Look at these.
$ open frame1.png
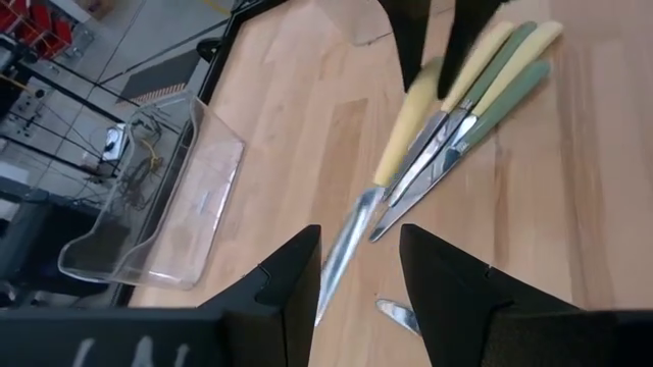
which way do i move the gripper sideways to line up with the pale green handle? right
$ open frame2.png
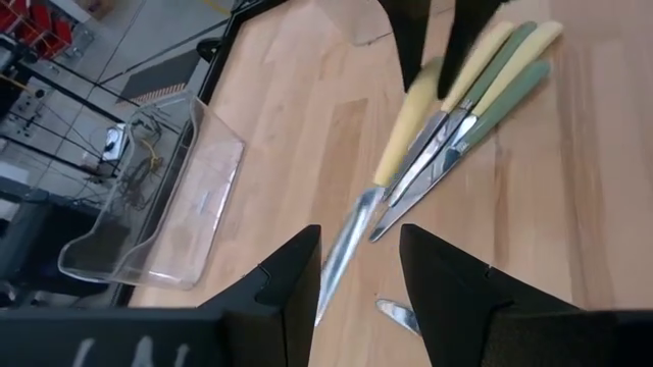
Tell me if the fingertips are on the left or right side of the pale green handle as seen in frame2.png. left
